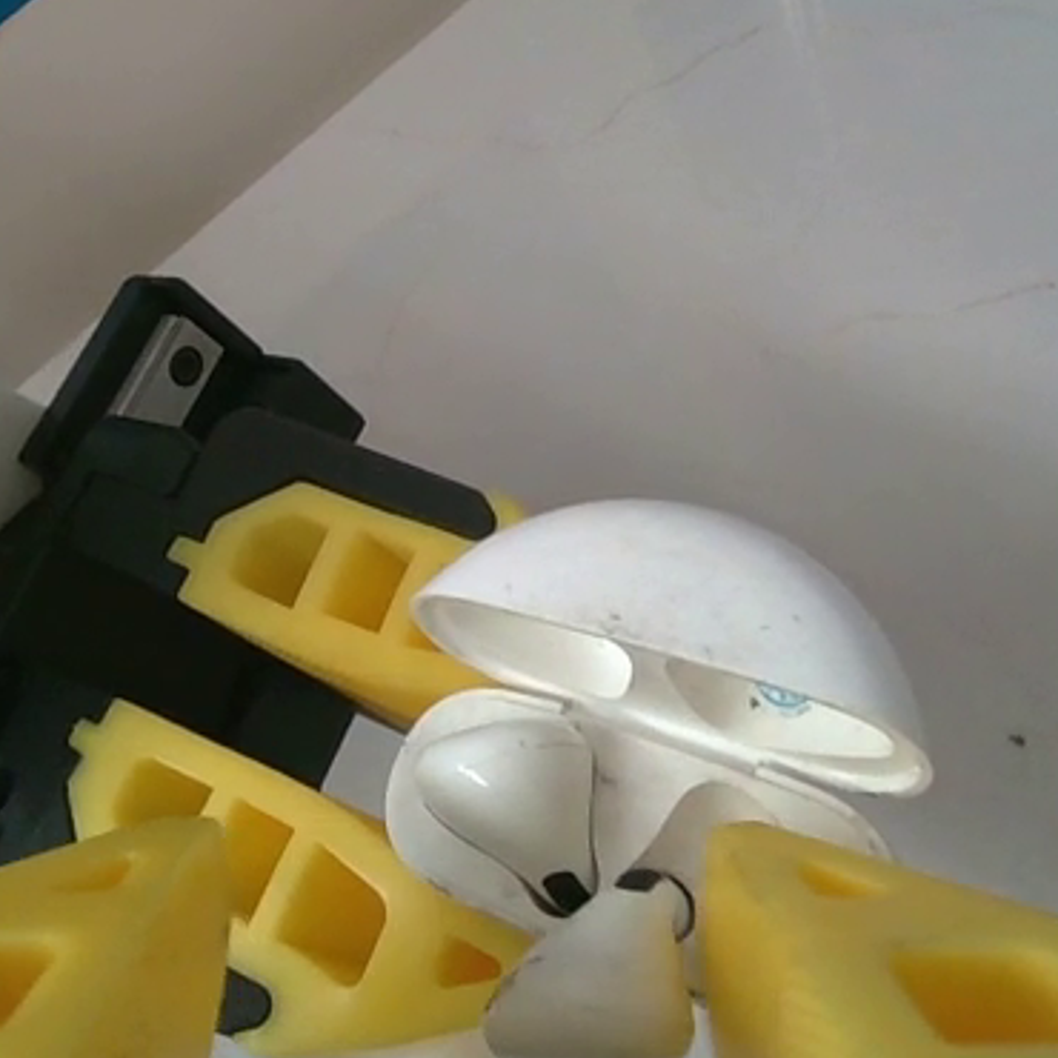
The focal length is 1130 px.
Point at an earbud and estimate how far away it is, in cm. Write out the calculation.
Position in the image: (507, 787)
Edge pixels: (437, 819), (591, 815)
Size in the image = √((591 − 437)² + (819 − 815)²) = 154 px
True size ≈ 1.4 cm
Depth = focal length × true size ÷ size in the image = 1130 × 1.4 ÷ 154 = 10.3 cm
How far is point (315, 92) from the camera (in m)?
0.69
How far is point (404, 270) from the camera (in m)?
0.51
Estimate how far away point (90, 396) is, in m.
0.16
